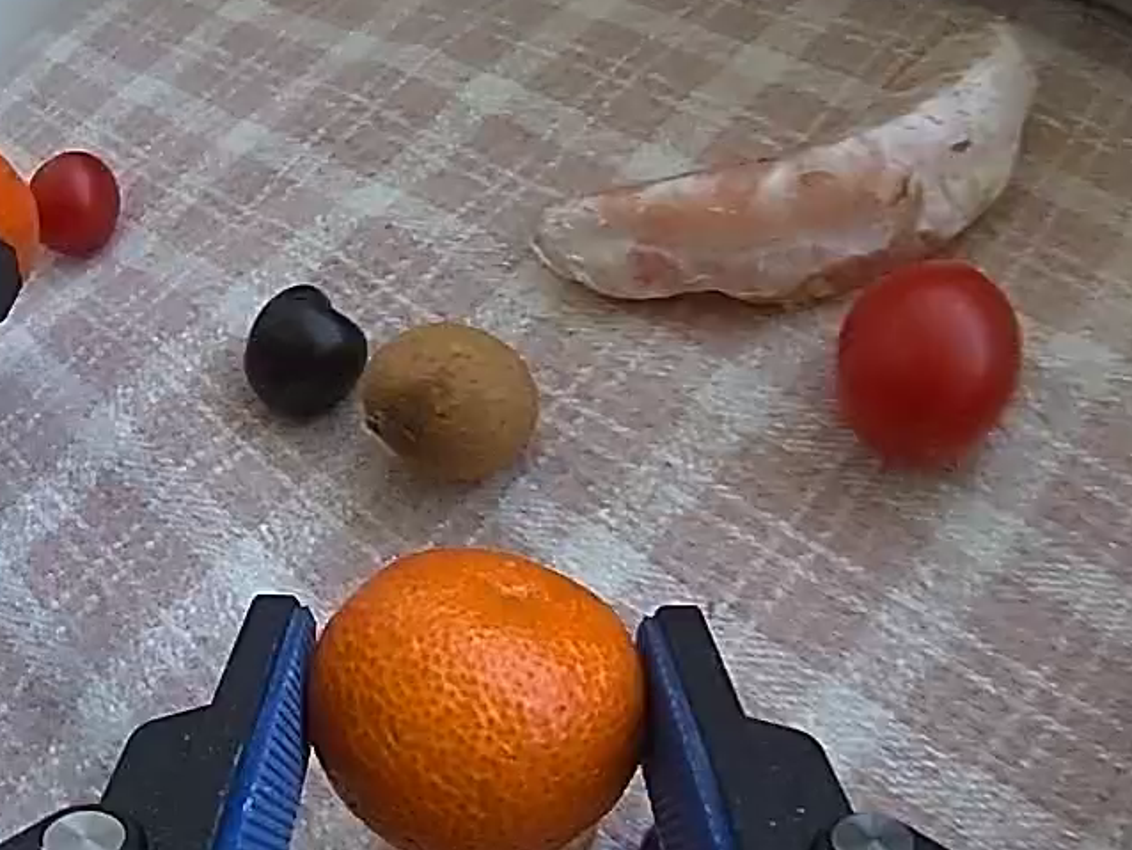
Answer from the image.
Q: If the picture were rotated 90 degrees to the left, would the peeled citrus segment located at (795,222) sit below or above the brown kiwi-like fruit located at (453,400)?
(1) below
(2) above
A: 2
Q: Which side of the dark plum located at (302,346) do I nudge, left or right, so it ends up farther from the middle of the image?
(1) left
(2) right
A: 2
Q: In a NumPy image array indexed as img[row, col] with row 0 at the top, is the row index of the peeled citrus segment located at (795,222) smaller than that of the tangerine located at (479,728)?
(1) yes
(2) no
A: 1
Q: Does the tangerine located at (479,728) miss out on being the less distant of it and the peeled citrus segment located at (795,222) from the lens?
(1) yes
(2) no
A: 2
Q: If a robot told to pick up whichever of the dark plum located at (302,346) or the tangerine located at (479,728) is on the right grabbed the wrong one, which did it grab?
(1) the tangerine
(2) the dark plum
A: 2
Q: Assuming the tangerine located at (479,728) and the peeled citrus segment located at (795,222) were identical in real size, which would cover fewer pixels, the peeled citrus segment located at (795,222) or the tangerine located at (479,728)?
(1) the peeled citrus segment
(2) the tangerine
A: 1
